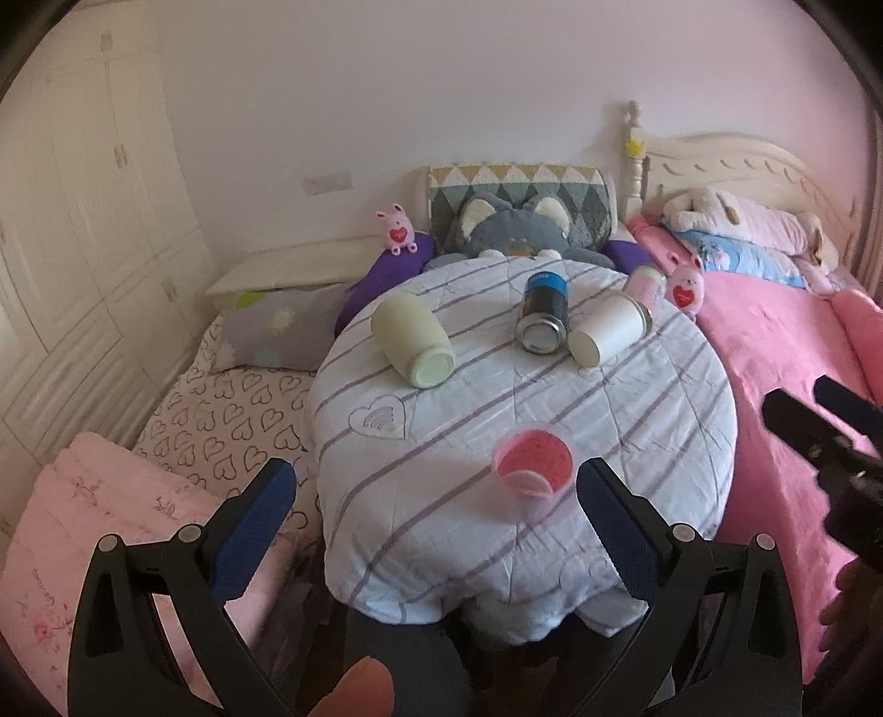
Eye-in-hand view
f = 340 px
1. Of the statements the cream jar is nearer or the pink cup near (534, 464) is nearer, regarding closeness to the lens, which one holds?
the pink cup is nearer
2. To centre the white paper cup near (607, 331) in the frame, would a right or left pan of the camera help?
right
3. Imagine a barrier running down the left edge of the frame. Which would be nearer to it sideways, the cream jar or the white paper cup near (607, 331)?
the cream jar
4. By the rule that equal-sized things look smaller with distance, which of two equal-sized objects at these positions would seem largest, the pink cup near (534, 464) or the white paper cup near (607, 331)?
the pink cup
